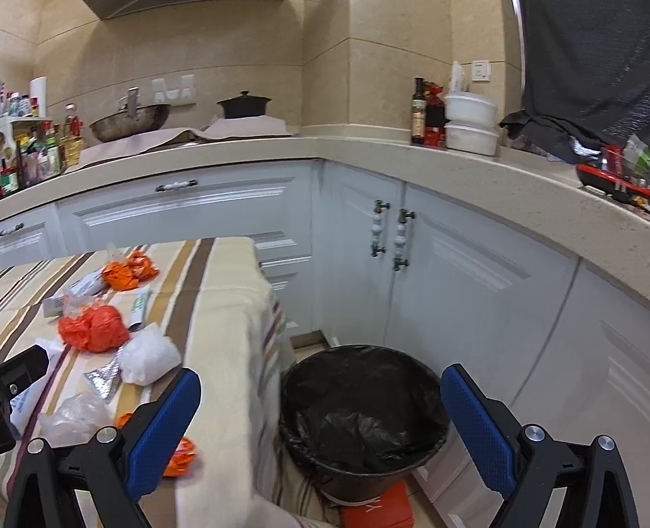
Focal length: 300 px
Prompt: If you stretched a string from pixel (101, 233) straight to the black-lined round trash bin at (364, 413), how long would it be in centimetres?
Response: 82cm

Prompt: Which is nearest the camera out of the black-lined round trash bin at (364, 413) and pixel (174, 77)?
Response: the black-lined round trash bin at (364, 413)

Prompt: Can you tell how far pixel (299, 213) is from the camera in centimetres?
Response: 90cm

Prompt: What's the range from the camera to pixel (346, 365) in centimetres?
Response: 52cm

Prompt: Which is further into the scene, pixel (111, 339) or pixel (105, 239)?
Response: pixel (105, 239)

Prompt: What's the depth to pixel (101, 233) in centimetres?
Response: 68cm

